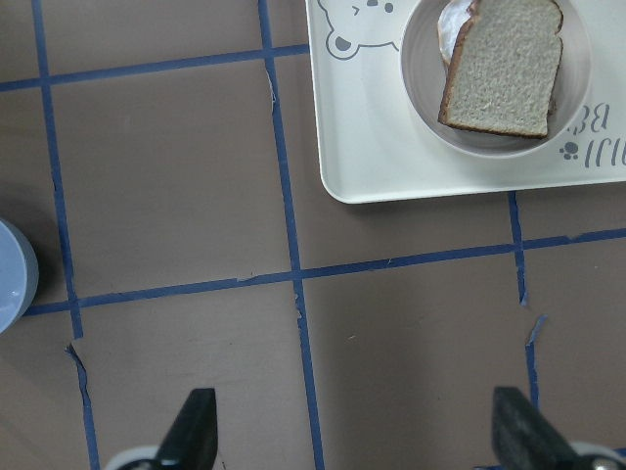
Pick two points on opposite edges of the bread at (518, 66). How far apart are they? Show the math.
Real span ~ 10.6 cm
Opposite edges: (452, 54), (555, 73)
Span in the image = sqrt((555 - 452)**2 + (73 - 54)**2) = 105 px
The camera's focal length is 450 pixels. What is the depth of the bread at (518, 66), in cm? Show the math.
Depth = focal length * real span / span in the image = 450 * 10.6 / 105 = 45.4 cm
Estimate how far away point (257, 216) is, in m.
0.48
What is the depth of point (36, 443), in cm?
48.5
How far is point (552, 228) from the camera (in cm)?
48.2
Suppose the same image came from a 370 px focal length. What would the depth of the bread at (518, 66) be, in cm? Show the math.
Depth = focal length * real span / span in the image = 370 * 10.6 / 105 = 37.4 cm
